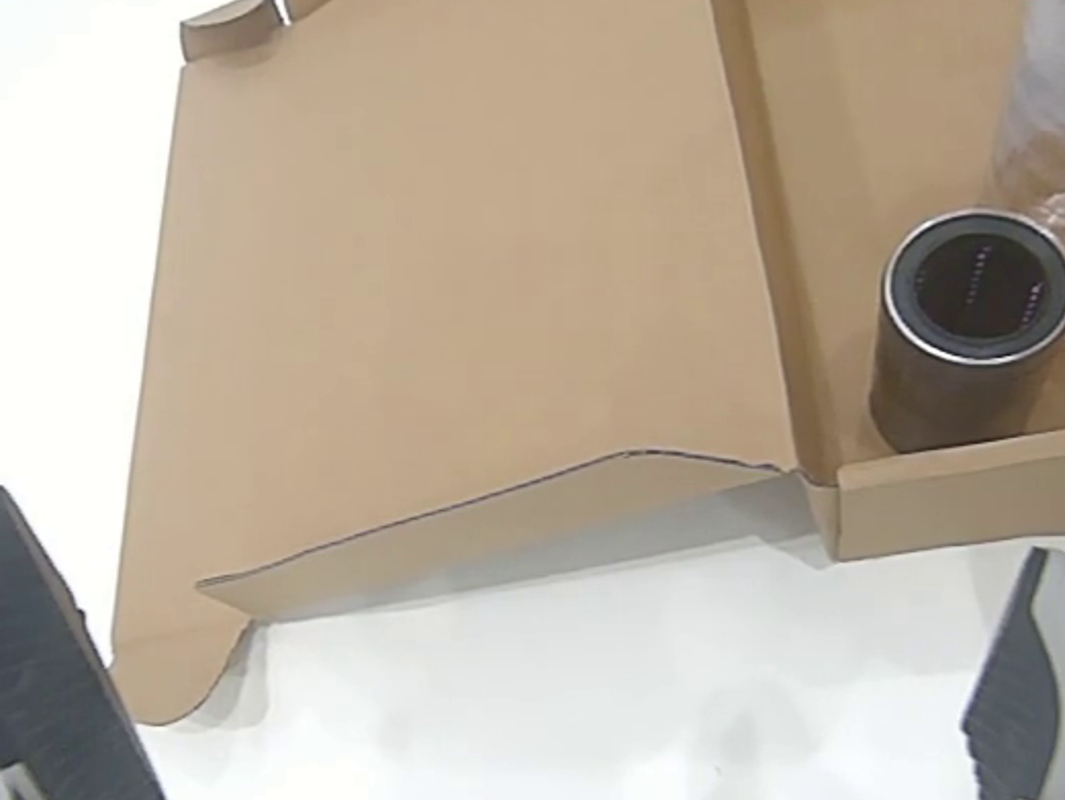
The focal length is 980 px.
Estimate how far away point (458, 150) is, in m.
0.38
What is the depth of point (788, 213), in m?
0.37
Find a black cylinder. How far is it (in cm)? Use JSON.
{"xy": [980, 291], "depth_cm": 28.4}
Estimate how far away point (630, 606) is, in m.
0.34
